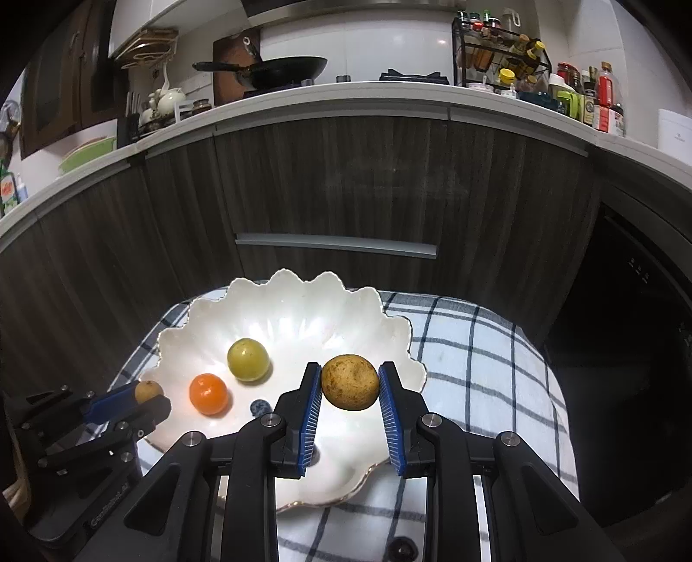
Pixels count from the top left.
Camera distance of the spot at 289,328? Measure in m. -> Roughly 0.337 m
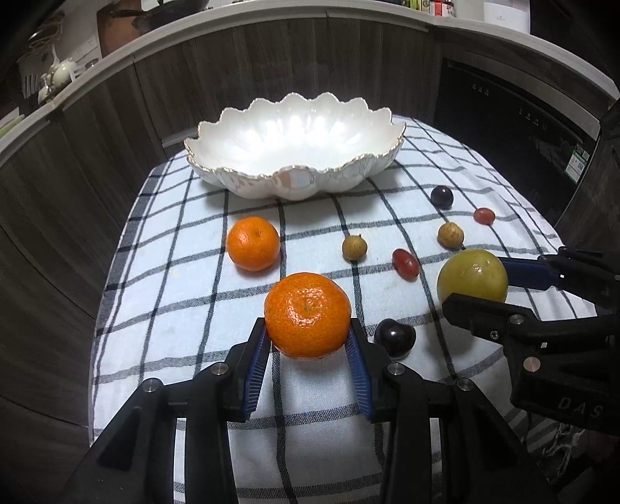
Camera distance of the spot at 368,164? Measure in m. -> Roughly 0.203 m
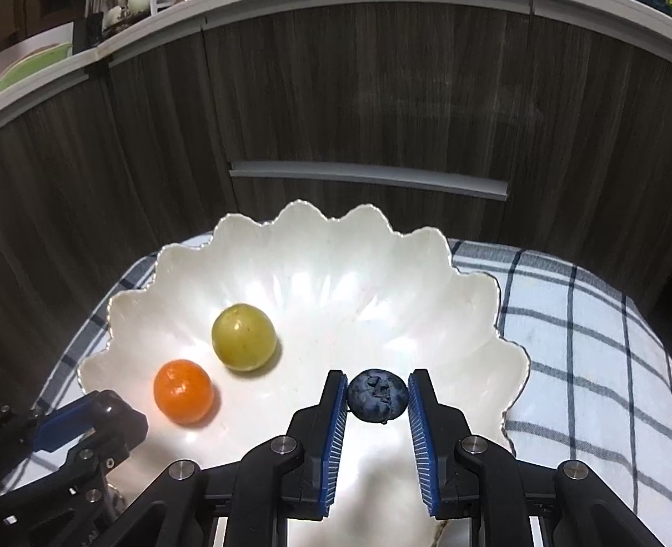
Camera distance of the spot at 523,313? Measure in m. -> Roughly 0.260 m
